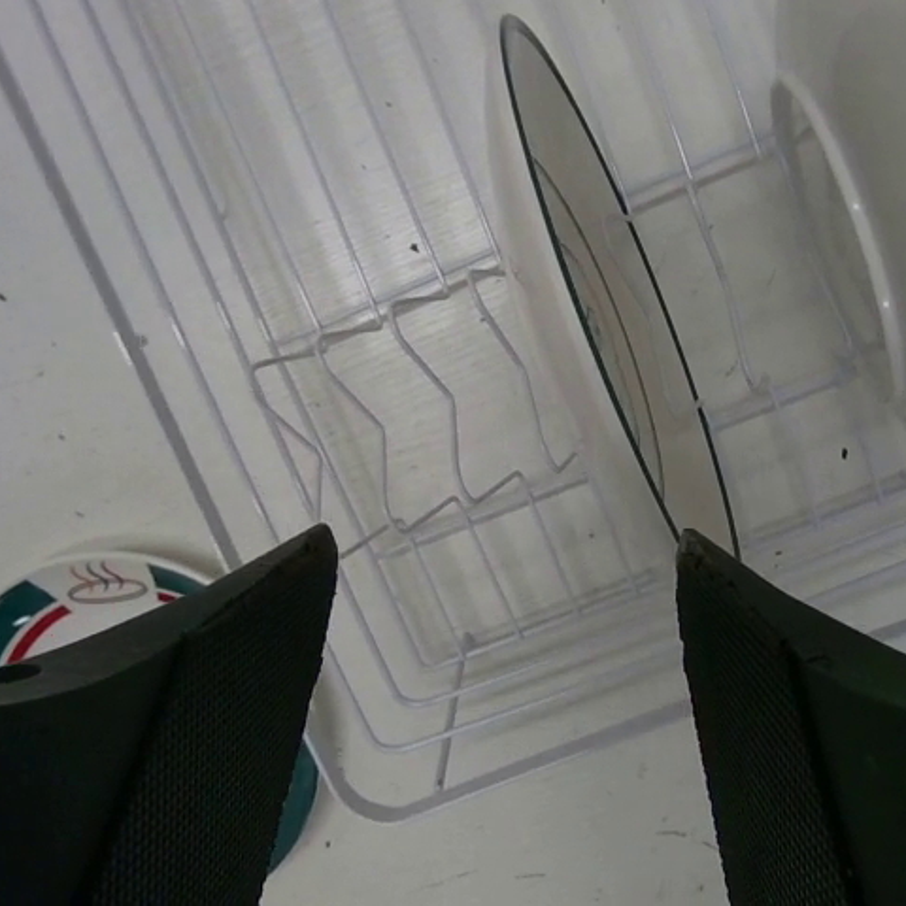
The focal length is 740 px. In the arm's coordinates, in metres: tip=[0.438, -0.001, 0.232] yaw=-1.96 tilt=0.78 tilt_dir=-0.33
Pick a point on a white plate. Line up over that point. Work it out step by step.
White plate: pixel (888, 83)
Spot straight below the gripper: (548, 449)
Error right in the picture ~ 0.080 m
Error up in the picture ~ 0.097 m
Picture right, in the arm's axes = (cos(yaw), sin(yaw)) = (cos(-1.96), sin(-1.96)) = (-0.379, -0.925)
Picture up, in the arm's axes = (-sin(yaw), cos(yaw)) = (0.925, -0.379)
Move = error right * picture right + error up * picture up = 0.080 * (-0.379, -0.925) + 0.097 * (0.925, -0.379) = (0.059, -0.111) m
Goal = tip + move = (0.438, -0.001) + (0.059, -0.111) = (0.497, -0.112) m
Distance to move = sqrt(0.059**2 + (-0.111)**2) = 0.126 m
Lined up to begin with (within 0.02 m)? 0.126 >= 0.02, so no
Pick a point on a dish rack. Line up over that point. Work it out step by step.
Dish rack: pixel (267, 168)
Spot straight below the gripper: (548, 449)
Error right in the picture ~ -0.133 m
Error up in the picture ~ 0.131 m
Picture right, in the arm's axes = (cos(yaw), sin(yaw)) = (cos(-1.96), sin(-1.96)) = (-0.379, -0.925)
Picture up, in the arm's axes = (-sin(yaw), cos(yaw)) = (0.925, -0.379)
Move = error right * picture right + error up * picture up = -0.133 * (-0.379, -0.925) + 0.131 * (0.925, -0.379) = (0.172, 0.073) m
Goal = tip + move = (0.438, -0.001) + (0.172, 0.073) = (0.610, 0.072) m
Distance to move = sqrt(0.172**2 + 0.073**2) = 0.187 m
Lined up to begin with (within 0.02 m)? 0.187 >= 0.02, so no
